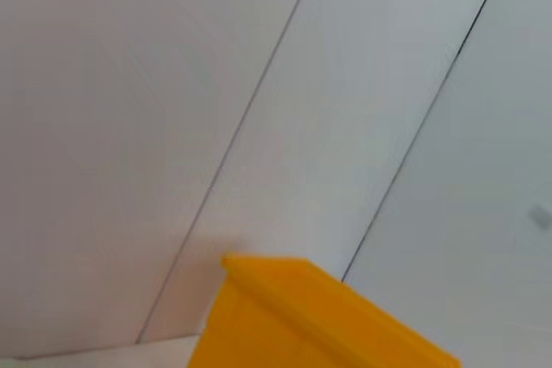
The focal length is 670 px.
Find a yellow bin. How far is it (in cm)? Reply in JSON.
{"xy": [289, 336], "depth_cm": 52.0}
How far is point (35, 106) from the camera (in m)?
0.413
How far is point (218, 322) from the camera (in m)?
0.558
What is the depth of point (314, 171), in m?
0.734
